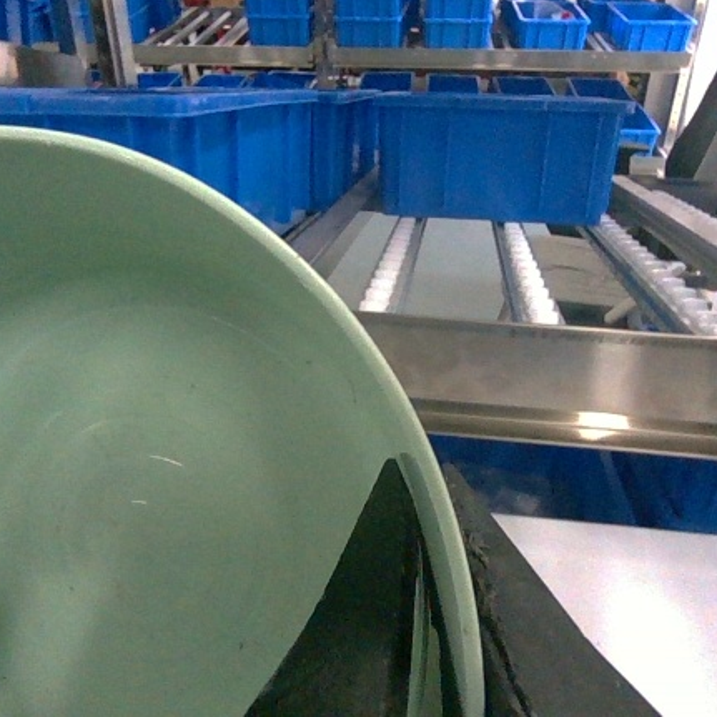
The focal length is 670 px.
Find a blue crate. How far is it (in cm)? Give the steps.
Position in the image: (496, 150)
Edges: (377, 151), (615, 162)
Span in pixels = √((615 - 377)² + (162 - 151)²) = 238 px
True span ≈ 32.1 cm
Depth = focal length · true span / span in pixels = 670 · 32.1 / 238 = 90.4 cm
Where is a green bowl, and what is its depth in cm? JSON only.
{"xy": [97, 451], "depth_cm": 11.7}
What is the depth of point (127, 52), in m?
1.097
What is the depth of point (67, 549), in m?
0.119
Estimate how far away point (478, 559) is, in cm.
7.7
